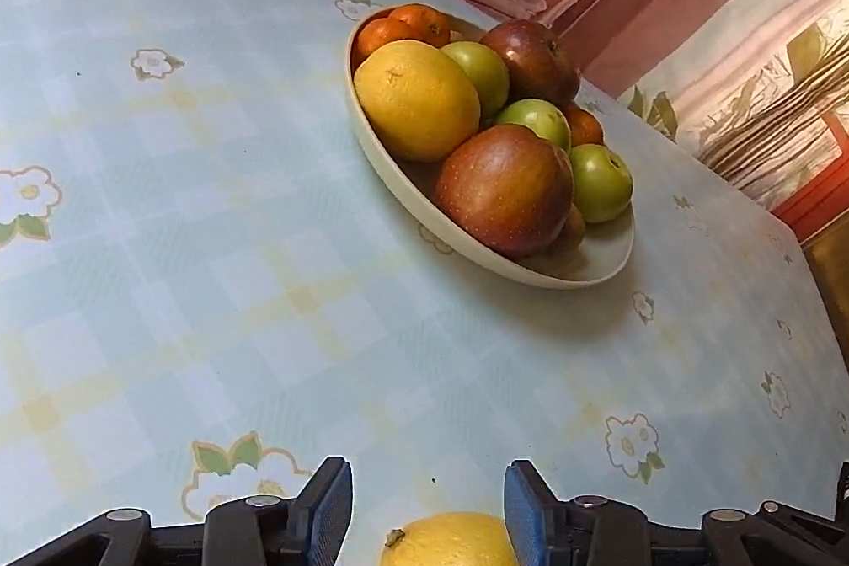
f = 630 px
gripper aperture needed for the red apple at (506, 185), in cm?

The red apple at (506, 185): about 5.8 centimeters.

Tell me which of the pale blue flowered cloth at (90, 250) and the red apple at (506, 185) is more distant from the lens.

That would be the red apple.

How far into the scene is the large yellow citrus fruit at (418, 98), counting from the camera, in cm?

It's 25.5 centimeters away.

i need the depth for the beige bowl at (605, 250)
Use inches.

Its depth is about 13.6 inches.

